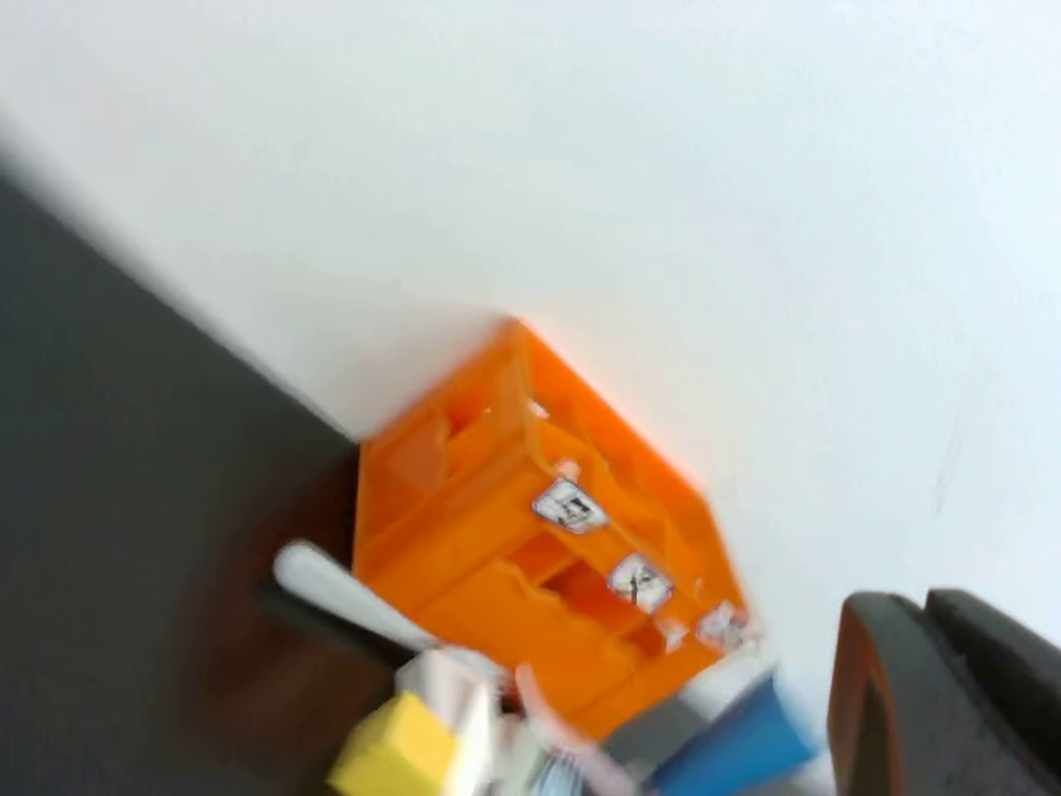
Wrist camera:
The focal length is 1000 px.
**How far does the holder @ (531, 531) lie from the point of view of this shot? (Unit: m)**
That's 0.483 m.

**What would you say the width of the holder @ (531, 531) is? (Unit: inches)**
8.9 in or so.

